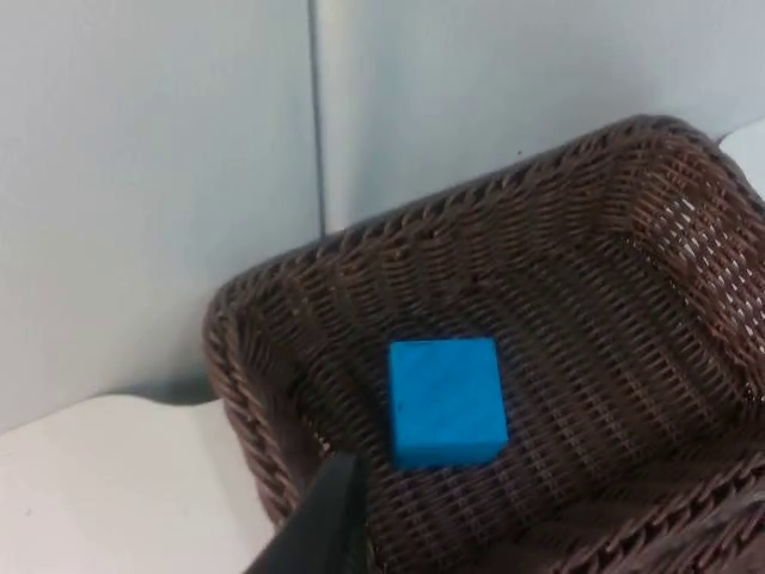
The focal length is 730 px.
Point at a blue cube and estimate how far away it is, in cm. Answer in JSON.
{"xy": [447, 407], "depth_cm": 32.4}
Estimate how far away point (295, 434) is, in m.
0.349
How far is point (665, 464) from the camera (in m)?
0.370
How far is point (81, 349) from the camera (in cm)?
34.4
